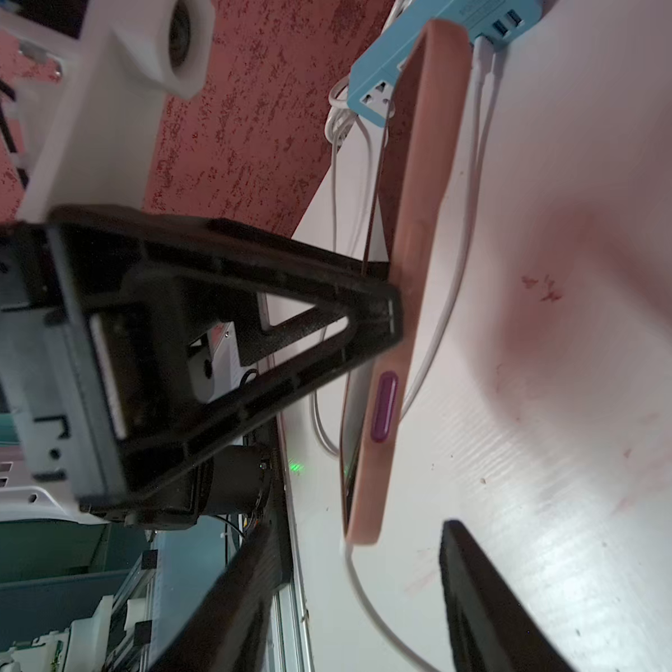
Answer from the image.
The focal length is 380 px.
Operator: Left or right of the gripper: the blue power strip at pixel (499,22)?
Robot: Right.
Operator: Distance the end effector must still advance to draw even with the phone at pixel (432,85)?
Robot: 4 cm.
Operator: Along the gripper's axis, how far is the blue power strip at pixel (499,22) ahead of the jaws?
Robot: 23 cm.
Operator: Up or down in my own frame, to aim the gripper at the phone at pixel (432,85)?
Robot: Up.
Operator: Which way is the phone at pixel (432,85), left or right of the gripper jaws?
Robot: Right.
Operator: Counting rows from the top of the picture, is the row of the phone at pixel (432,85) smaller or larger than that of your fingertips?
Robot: Smaller.
